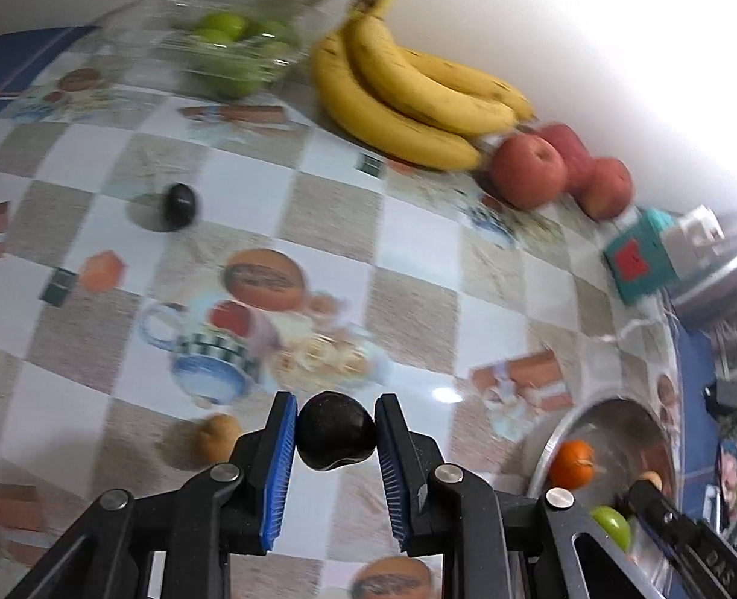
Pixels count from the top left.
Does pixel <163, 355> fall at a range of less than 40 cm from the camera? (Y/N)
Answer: Y
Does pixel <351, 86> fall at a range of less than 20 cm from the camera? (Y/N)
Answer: N
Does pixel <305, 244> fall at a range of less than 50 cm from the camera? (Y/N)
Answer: Y
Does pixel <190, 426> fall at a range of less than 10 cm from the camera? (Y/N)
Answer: N
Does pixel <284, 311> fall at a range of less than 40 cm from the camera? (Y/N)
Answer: Y
